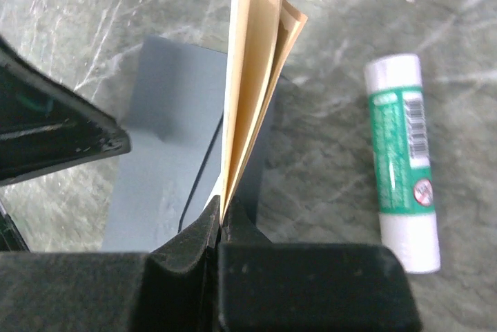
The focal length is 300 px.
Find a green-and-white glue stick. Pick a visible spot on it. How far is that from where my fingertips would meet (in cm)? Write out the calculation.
Where the fingertips would meet: at (227, 202), depth ~ 14.9 cm
Green-and-white glue stick: at (402, 158), depth ~ 11.1 cm
Ahead = object depth - fingertip depth = 11.1 - 14.9 = -3.8 cm
Right of the fingertips ~ 6.7 cm
Down from the fingertips ~ -2.1 cm
Total distance = sqrt(ahead**2 + right**2 + down**2) = sqrt((-3.8)**2 + 6.7**2 + (-2.1)**2) = 8.0 cm
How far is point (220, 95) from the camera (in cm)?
18.0
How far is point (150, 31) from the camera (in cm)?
21.5
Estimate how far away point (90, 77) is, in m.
0.264
